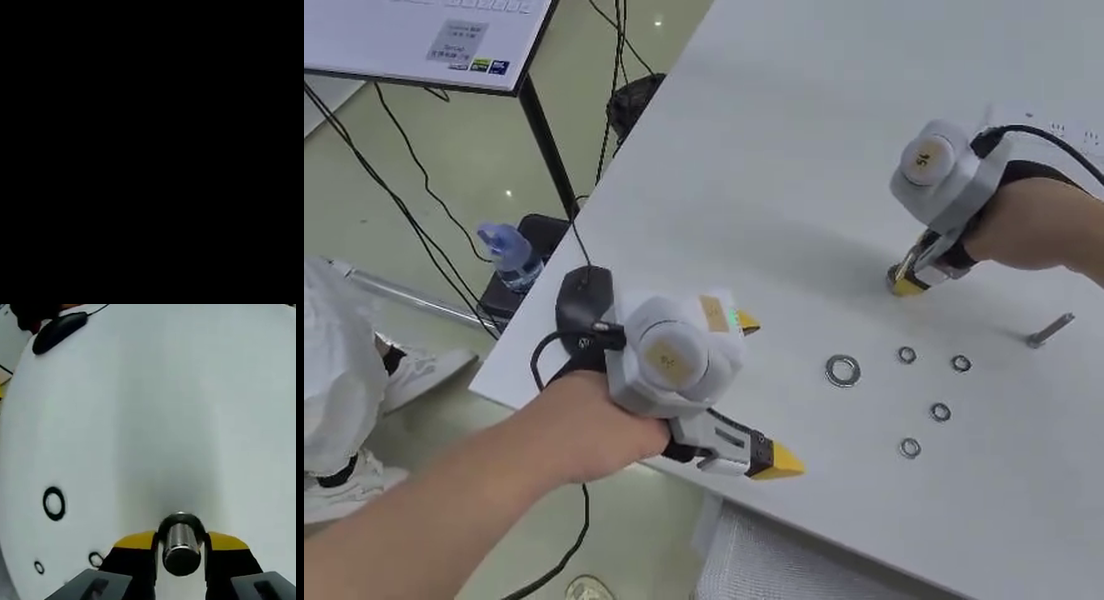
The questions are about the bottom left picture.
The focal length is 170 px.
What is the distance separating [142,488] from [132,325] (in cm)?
21.6

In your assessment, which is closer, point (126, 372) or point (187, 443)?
point (187, 443)

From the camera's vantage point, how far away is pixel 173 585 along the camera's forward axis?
117 millimetres

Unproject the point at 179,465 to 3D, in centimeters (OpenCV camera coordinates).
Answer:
(2.6, 1.1, 14.1)

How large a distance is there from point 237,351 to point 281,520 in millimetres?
192

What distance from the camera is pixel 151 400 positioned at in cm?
15.9

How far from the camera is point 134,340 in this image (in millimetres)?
184

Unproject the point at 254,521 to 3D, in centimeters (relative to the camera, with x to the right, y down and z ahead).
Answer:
(9.0, 6.0, 11.8)

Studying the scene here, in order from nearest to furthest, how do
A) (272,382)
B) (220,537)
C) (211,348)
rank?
(220,537) < (272,382) < (211,348)

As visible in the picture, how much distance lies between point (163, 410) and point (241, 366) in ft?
0.341

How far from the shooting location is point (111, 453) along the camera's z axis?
0.153 metres

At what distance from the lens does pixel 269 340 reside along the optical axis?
157 millimetres

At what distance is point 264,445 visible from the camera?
0.131 meters

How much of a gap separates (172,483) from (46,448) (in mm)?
142

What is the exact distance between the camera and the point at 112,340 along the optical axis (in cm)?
19.1

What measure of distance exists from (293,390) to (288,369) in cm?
3.6

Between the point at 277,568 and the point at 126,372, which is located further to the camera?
the point at 126,372

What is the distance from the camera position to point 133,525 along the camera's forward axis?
5.35 inches

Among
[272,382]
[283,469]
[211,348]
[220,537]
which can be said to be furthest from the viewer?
[211,348]

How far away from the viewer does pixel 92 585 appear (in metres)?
0.050

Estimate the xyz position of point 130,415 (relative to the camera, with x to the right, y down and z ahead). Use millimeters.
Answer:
(-17, -34, 159)

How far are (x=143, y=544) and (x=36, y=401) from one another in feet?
0.718

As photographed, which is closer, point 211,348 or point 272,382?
point 272,382
